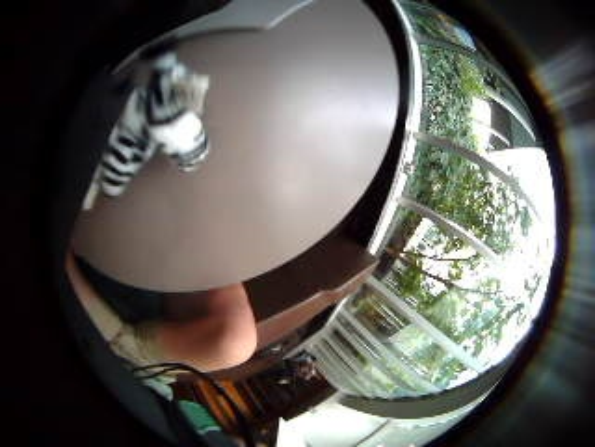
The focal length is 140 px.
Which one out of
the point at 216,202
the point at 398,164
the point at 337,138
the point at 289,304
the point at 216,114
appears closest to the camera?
the point at 216,114

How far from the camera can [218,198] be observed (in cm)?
16.7

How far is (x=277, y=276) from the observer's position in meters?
0.76

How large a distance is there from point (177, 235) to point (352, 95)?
0.38m

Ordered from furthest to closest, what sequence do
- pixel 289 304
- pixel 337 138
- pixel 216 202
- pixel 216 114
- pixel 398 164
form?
pixel 398 164, pixel 289 304, pixel 337 138, pixel 216 202, pixel 216 114

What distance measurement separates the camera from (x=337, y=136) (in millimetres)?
235

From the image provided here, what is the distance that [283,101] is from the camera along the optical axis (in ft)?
0.51

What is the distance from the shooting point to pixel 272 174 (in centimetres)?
19.9

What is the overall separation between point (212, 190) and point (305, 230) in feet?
0.65

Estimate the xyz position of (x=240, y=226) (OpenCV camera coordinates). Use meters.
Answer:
(-0.095, 0.017, 0.206)

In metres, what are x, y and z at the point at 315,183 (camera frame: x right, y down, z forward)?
(0.024, -0.059, 0.256)

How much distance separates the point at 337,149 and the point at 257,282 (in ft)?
2.37

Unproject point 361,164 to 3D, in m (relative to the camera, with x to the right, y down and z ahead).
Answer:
(0.146, -0.124, 0.318)

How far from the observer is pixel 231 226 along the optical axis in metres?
0.20

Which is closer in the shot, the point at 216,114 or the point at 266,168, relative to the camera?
the point at 216,114

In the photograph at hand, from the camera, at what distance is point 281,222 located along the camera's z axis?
251 millimetres

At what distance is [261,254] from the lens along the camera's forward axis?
0.26 meters

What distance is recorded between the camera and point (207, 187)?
15.2 cm

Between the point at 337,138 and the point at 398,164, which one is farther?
the point at 398,164

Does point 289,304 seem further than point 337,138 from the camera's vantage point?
Yes

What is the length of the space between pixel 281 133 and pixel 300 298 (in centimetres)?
71.9

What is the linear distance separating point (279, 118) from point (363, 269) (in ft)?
3.46

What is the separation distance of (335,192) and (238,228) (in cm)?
21.0
